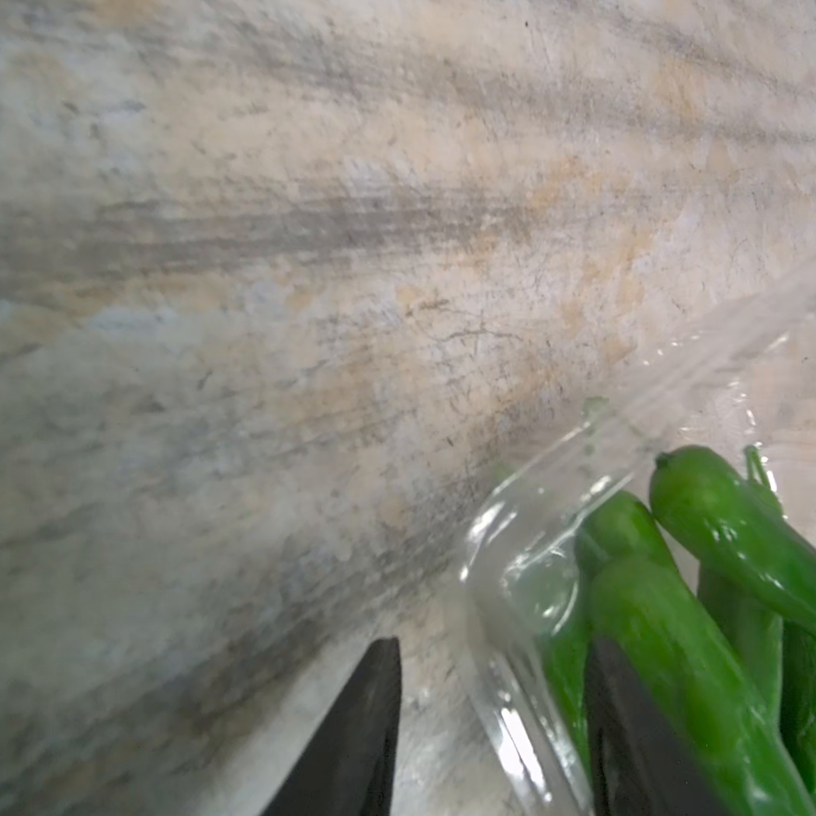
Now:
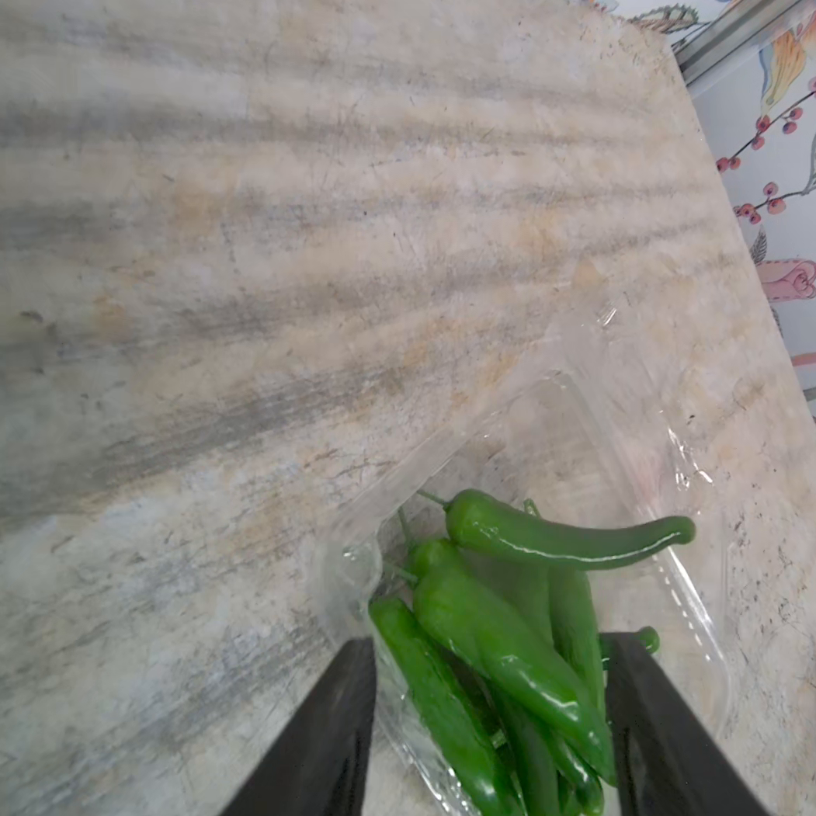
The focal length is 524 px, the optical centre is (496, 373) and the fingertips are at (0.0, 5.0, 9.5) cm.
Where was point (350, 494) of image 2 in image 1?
[462, 369]
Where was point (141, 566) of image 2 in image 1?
[157, 419]
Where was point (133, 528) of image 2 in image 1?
[146, 353]
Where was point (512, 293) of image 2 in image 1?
[649, 153]
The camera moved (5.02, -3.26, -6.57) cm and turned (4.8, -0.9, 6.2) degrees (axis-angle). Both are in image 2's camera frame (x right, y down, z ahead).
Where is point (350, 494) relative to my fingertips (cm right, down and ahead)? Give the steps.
Same point in image 1: (462, 369)
Lens distortion: small
Without the rotation = (462, 369) rotated by (-4.8, 0.9, -6.2) degrees = (472, 416)
Parallax in x = 472 − 350 = 122 px
Pixels from centre = 472 − 496 = -24 px
Depth = (focal length × move right − pixels from centre × move ahead) ÷ parallax = (524 × 5.02 − (-24) × (-6.57)) ÷ 122 = (2630.48 − 157.68) ÷ 122 = 2472.8 ÷ 122 = 20.3 cm
Right of the camera ≈ -5.6 cm
Down from the camera ≈ 4.4 cm
Offset = (right, down, depth) − fingertips = (-5.6, 4.4, 20.3) − (0.0, 5.0, 9.5) = (-5.6, -0.6, 10.8) cm
If I closed now, would that point be between the fingertips? no
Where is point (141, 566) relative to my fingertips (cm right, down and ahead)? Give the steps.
Same point in image 1: (157, 419)
Lens distortion: small, but non-square pixels can throw off triangulation
Depth by eye ≈ 15.5 cm
Right of the camera ≈ -10.5 cm
Down from the camera ≈ 5.4 cm
Offset = (right, down, depth) − fingertips = (-10.5, 5.4, 15.5) − (0.0, 5.0, 9.5) = (-10.5, 0.4, 6.0) cm
If I closed now, would that point be between the fingertips? no
